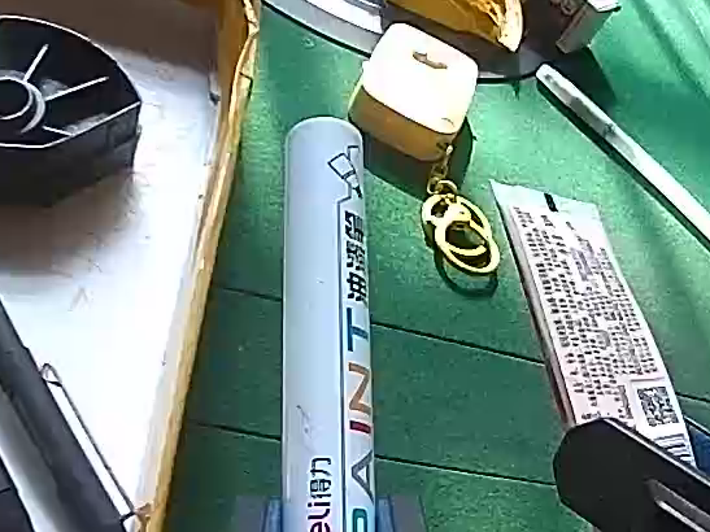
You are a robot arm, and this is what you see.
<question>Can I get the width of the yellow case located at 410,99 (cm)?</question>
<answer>4.6 centimetres.</answer>
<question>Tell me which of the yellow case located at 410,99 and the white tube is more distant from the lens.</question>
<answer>The yellow case.</answer>
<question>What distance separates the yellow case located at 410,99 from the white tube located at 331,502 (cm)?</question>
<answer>22.9 centimetres.</answer>
